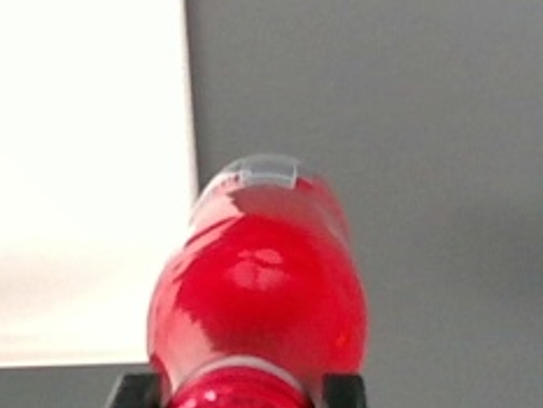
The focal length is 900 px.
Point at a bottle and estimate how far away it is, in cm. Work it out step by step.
Pixel: (257, 301)
Endpoints: (154, 364), (360, 364)
Size in pixels = 360 - 154 = 206 px
Real size ~ 4.2 cm
Depth = focal length * real size / size in pixels = 900 * 4.2 / 206 = 18.3 cm
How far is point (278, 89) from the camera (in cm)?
52.0
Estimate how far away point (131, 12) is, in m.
0.51
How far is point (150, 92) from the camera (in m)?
0.52
